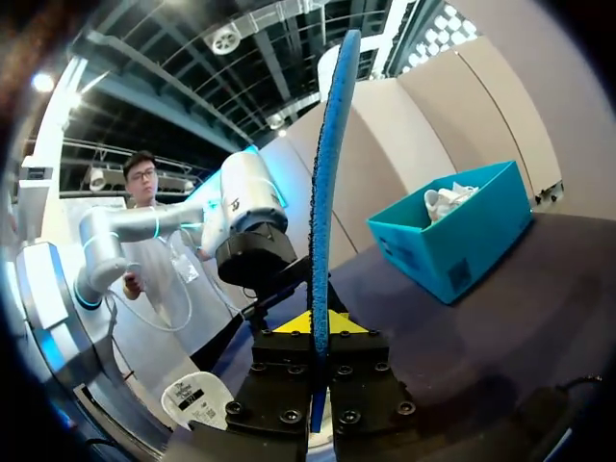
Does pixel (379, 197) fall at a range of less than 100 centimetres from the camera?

No.

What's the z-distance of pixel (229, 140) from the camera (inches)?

220.9 inches.

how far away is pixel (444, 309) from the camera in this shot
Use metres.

0.273 metres.

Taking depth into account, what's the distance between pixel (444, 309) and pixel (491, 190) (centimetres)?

21.9 centimetres.

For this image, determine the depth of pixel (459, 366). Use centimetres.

16.3 centimetres.

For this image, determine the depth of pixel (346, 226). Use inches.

74.5 inches.

